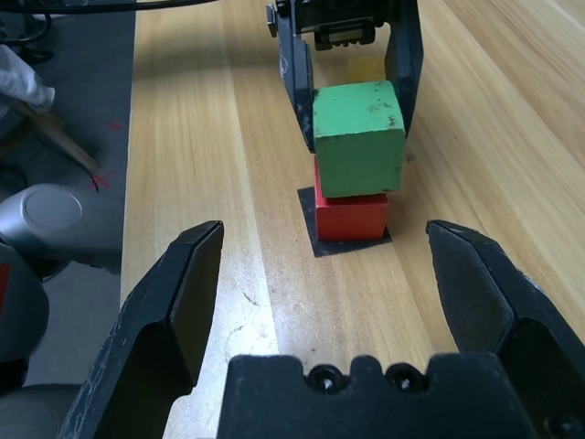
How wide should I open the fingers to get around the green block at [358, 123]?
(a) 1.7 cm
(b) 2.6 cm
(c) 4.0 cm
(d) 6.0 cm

(c) 4.0 cm

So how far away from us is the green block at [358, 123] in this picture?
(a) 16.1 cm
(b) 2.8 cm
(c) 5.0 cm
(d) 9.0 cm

(a) 16.1 cm

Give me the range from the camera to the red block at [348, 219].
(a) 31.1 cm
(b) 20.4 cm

(b) 20.4 cm

